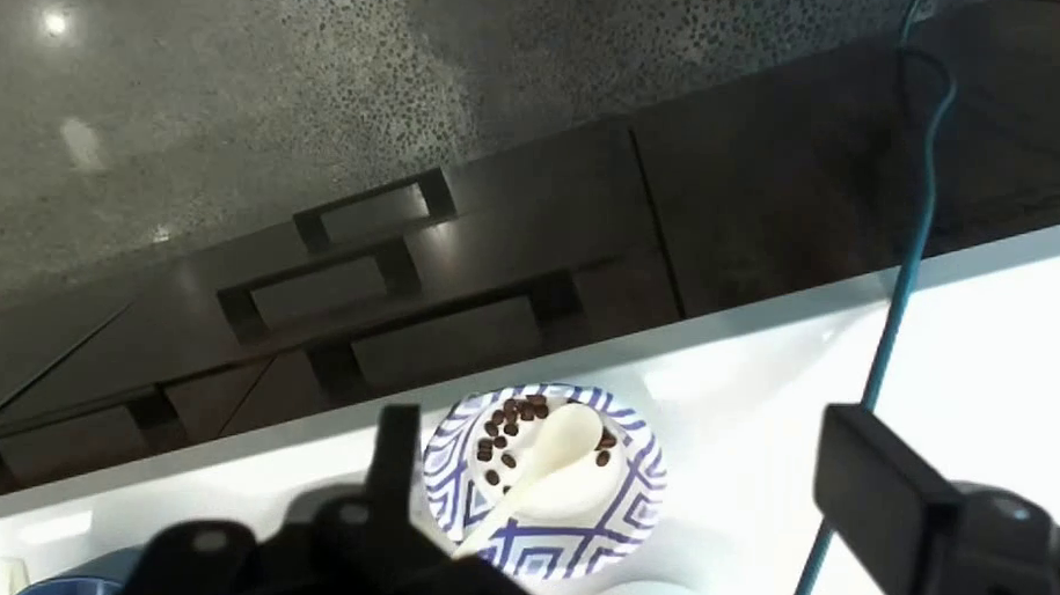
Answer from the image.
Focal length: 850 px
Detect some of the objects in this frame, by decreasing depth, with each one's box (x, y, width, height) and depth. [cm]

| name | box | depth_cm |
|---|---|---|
| blue patterned plate | [423, 383, 243, 196] | 54.0 |
| white spoon | [453, 403, 149, 156] | 53.4 |

